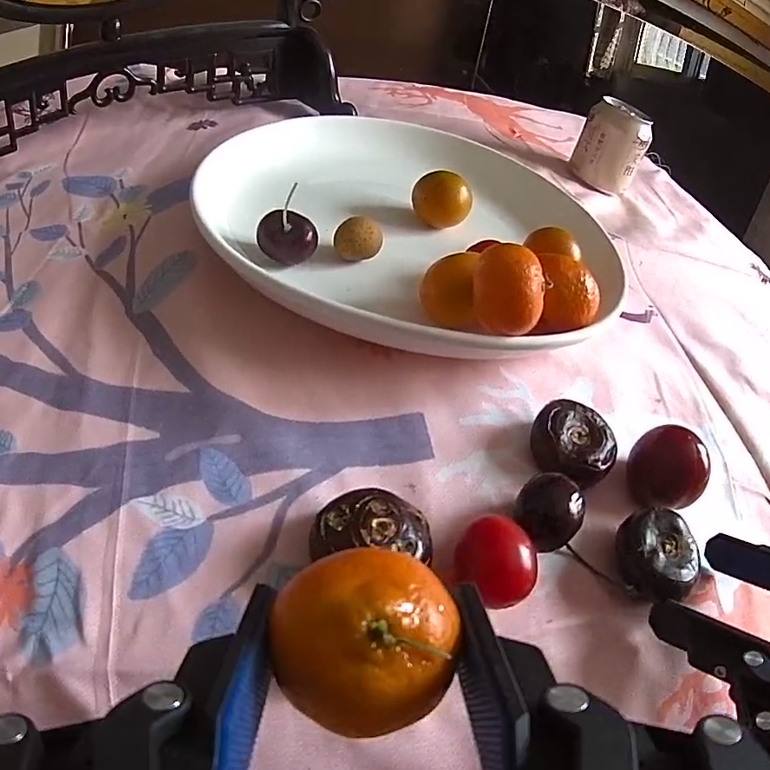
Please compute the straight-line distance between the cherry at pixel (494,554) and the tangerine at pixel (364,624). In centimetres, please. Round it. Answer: Approximately 9 centimetres.
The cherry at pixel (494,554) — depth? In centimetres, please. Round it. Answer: Estimated at 17 centimetres.
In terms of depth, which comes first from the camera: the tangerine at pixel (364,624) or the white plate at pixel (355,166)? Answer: The tangerine is closer to the camera.
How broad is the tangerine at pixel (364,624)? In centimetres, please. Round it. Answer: Just about 4 centimetres.
